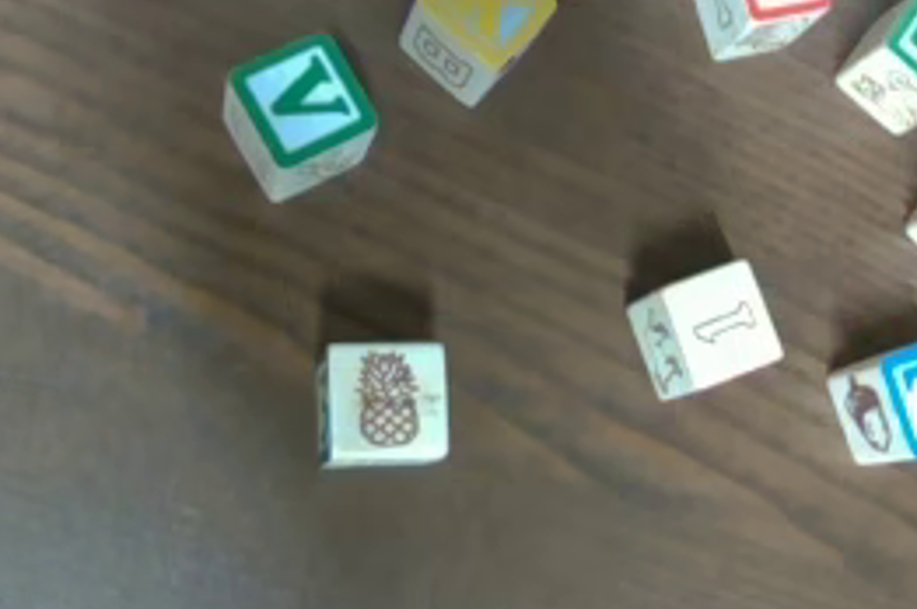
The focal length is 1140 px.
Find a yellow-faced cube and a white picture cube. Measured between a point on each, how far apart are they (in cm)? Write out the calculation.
Yellow-faced cube: pixel (481, 15), depth ≈ 31.6 cm
White picture cube: pixel (705, 330), depth ≈ 31.8 cm
Gap in the image plane ≈ 10.7 cm
Depth gap = 31.8 − 31.6 = 0.2 cm
Distance = √(gap in the image plane² + depth gap²) = √(10.7² + 0.2²) = 10.7 cm
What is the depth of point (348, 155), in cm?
31.1
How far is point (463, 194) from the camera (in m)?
0.338
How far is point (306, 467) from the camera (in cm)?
31.2
